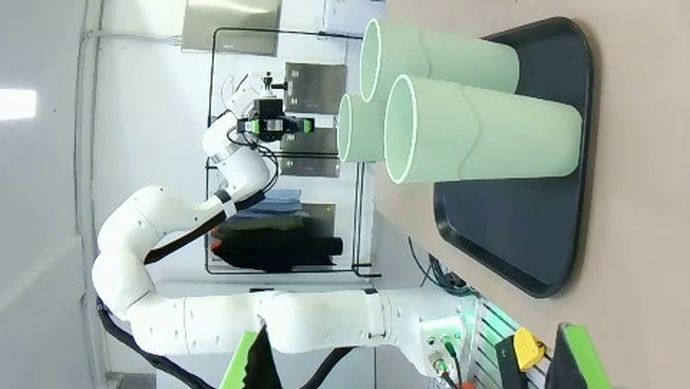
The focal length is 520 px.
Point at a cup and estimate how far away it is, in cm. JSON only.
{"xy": [395, 48], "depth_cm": 48.3}
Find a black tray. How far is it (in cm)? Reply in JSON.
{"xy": [517, 224], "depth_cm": 54.0}
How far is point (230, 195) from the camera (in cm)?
110.5
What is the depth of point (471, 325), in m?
0.957
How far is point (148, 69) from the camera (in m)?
3.870
